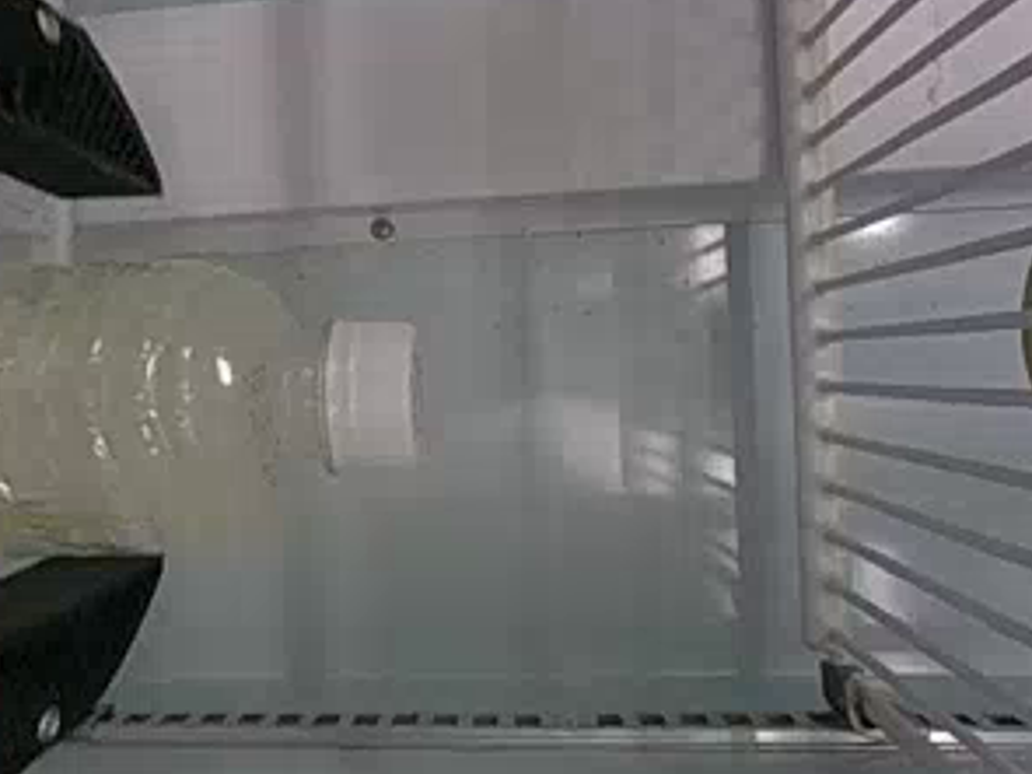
(1) Quick check: width of the white cap at (372, 390), in centimeters?
Solution: around 1.7 cm
(2) What is the longest dimension of the white cap at (372, 390), in centimeters?
Solution: around 2.7 cm
(3) Give me the range from the camera to the white cap at (372, 390). Report lengths in centimeters.
Solution: around 14.5 cm
(4) Determine the distance from the pale bottle at (176, 404) to the white cap at (372, 390). Report lengths in centimeters.
Solution: around 3.7 cm
